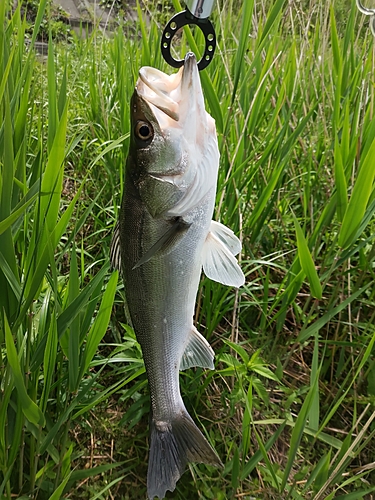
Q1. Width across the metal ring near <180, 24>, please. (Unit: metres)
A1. Approximately 0.048 metres

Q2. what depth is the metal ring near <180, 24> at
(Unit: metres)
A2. Approximately 0.565 metres

